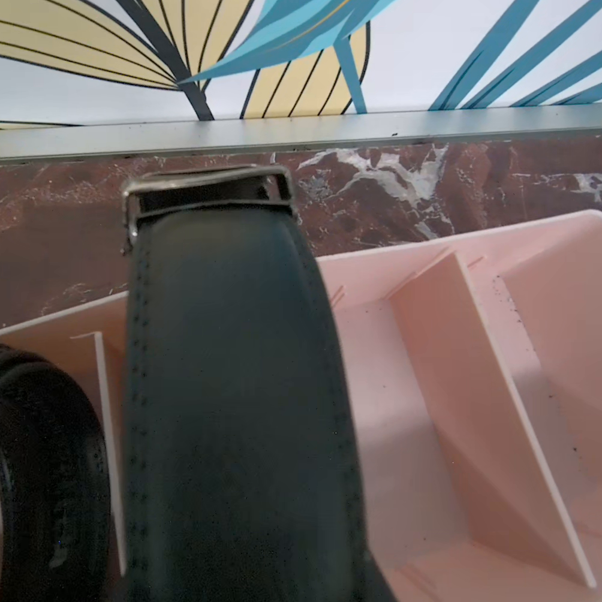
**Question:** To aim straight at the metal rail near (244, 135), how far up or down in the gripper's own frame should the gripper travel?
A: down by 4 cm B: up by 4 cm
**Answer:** B

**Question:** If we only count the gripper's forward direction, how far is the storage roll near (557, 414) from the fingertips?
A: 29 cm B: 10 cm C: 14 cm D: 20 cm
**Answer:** B

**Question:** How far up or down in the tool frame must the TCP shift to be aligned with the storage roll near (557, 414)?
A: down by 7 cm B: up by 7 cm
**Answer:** A

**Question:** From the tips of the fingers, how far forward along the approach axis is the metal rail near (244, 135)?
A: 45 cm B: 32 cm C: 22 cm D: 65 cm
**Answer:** C

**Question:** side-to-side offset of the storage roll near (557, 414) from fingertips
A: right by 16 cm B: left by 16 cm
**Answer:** A

